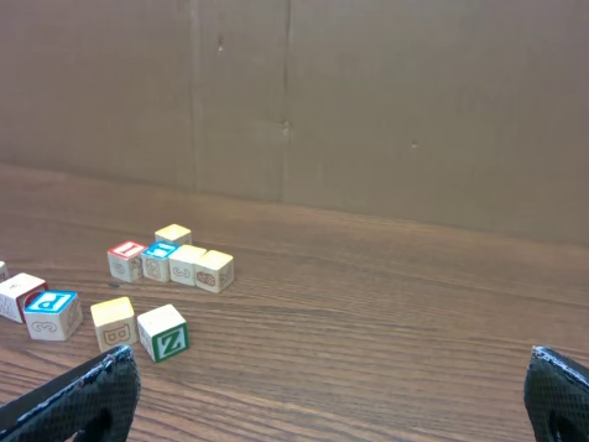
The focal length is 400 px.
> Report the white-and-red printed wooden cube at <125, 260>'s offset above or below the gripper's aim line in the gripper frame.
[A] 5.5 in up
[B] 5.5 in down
[B] 5.5 in down
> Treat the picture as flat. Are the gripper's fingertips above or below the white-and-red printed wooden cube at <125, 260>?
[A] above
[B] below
[B] below
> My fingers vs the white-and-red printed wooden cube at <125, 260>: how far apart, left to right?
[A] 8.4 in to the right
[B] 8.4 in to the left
[B] 8.4 in to the left
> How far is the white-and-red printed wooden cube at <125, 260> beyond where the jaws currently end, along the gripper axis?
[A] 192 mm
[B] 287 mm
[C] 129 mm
[B] 287 mm
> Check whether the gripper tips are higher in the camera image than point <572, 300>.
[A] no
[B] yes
[A] no
